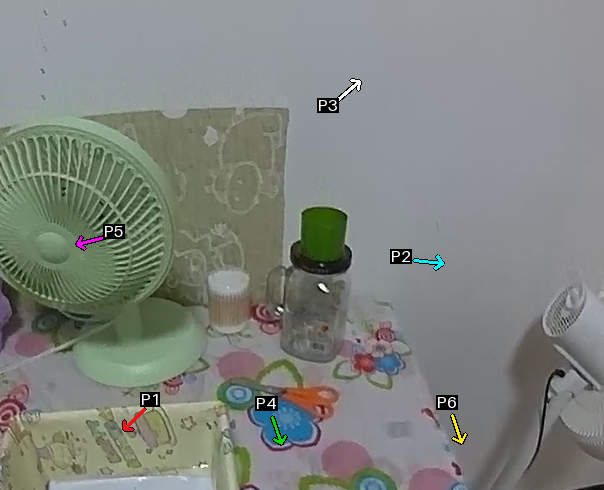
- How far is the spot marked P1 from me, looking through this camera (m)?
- Seen from the camera, the spot marked P1 lies at a depth of 0.417 m.
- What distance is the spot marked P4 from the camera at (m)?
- Relative to the camera, the spot marked P4 sits at a depth of 0.515 m.
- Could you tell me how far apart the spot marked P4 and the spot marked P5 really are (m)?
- Straight-line distance, the spot marked P4 to the spot marked P5: 0.290 m.
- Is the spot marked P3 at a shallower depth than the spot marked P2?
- Yes
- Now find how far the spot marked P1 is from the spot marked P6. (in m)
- The spot marked P6 and the spot marked P1 sit about 0.789 m from each other.
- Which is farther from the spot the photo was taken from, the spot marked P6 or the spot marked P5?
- Of the spot marked P6 and the spot marked P5, the one farther from the camera is the spot marked P6.
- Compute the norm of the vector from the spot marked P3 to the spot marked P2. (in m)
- The vector from the spot marked P3 to the spot marked P2 has a length of 0.307 m.
